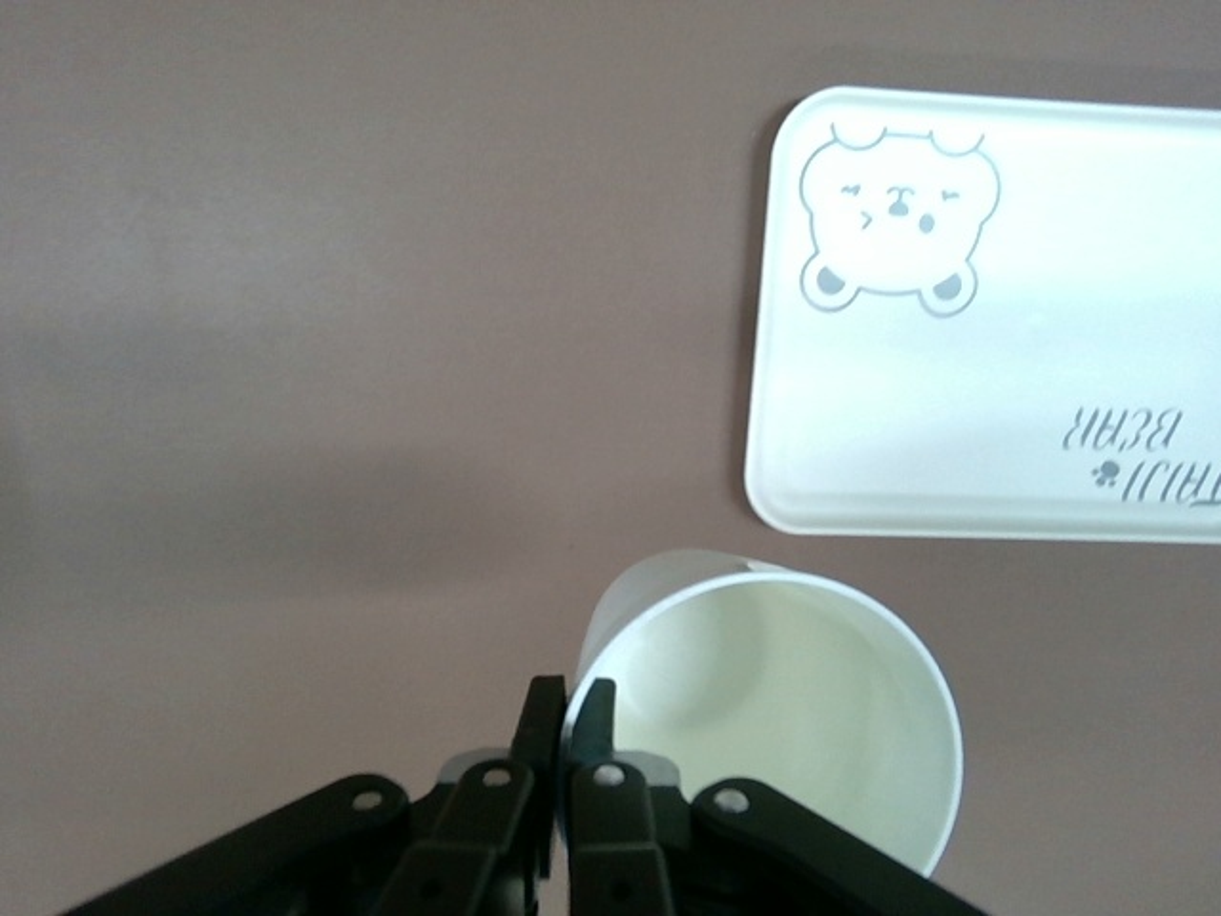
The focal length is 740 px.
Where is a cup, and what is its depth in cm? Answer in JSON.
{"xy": [756, 668], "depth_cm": 21.6}
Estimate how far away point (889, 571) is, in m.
0.42
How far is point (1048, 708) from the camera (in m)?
0.44
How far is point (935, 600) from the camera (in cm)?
42.3
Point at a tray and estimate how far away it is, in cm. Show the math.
Position in the image: (989, 344)
Opposite edges: (982, 535), (992, 98)
Size in the image = sqrt((992 - 982)^2 + (535 - 98)^2) = 437 px
True size: about 22.6 cm
Depth = focal length * true size / size in the image = 740 * 22.6 / 437 = 38.3 cm
